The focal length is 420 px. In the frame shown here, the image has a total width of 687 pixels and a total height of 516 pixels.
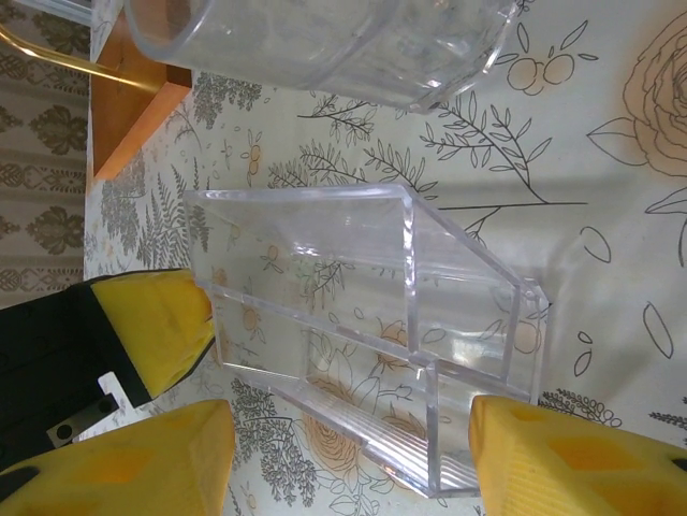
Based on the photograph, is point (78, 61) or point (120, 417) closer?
point (78, 61)

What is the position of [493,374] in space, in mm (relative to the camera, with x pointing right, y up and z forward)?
(45, -36, 127)

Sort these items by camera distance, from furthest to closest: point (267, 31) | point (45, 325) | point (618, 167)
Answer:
point (45, 325) → point (618, 167) → point (267, 31)

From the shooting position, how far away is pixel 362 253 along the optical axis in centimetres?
16.6

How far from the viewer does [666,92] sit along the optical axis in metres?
0.098

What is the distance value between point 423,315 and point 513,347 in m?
0.034

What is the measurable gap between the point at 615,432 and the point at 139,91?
0.371m

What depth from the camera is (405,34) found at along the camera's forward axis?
10.3cm

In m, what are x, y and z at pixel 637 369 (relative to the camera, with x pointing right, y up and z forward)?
(0.071, -0.027, 0.102)

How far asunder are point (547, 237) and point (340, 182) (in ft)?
0.298

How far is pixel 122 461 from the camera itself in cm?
7.0

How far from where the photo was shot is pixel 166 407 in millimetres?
328

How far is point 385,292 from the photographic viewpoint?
161mm

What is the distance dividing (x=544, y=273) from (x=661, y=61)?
0.058m

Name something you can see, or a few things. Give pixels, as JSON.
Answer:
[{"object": "clear acrylic stand", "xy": [365, 312]}, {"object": "clear tumbler", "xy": [322, 32]}]

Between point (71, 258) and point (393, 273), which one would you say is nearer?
point (393, 273)

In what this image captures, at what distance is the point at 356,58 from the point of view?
4.06 inches

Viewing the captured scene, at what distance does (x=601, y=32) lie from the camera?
0.354 feet
